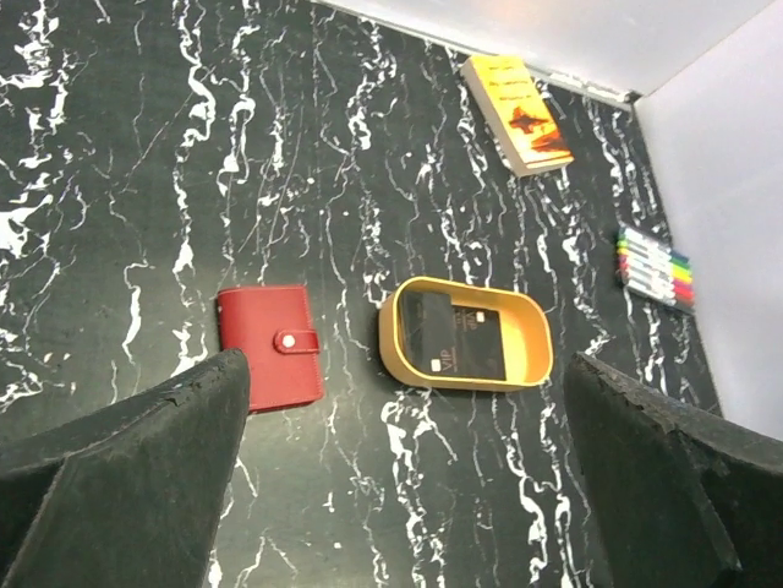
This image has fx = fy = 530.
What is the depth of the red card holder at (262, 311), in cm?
45.6
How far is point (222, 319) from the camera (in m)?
0.45
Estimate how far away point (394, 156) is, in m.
0.61
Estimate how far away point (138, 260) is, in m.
0.44
